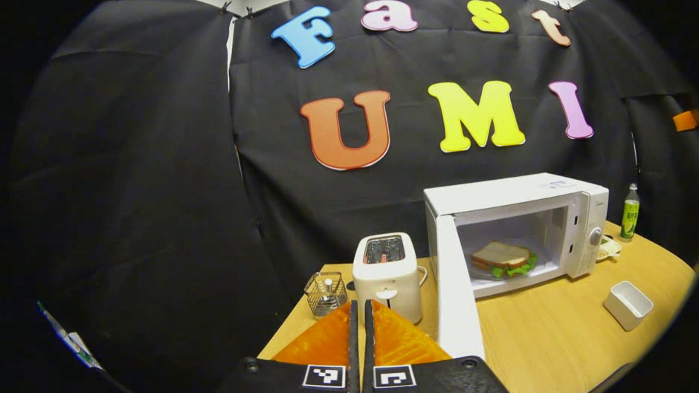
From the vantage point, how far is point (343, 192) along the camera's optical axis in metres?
0.742

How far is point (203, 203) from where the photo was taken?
2.035ft

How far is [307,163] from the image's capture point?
0.739m

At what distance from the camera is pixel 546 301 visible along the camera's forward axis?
12.08 inches

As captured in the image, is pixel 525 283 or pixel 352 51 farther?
pixel 352 51

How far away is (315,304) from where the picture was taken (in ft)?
1.425

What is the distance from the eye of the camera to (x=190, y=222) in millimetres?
588

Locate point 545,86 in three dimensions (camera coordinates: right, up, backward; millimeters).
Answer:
(733, 489, -578)

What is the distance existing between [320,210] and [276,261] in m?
0.274

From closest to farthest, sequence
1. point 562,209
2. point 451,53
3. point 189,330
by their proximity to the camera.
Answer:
point 562,209 < point 189,330 < point 451,53

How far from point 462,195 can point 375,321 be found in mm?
408

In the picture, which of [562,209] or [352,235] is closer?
[562,209]

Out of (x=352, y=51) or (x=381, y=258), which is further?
(x=352, y=51)

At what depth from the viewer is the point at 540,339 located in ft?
0.737

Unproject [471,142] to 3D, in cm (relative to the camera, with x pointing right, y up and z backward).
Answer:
(39.8, 20.5, -68.7)

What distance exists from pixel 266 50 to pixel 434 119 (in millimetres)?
683

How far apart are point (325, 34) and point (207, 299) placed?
109.7 cm

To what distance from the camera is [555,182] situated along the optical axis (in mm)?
391

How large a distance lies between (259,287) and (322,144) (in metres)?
0.589

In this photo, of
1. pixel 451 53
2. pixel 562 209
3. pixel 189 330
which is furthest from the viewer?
pixel 451 53

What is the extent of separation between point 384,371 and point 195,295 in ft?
2.482

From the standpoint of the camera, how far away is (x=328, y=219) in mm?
753

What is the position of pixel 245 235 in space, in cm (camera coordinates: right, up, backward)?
(-34.2, -14.4, -71.9)
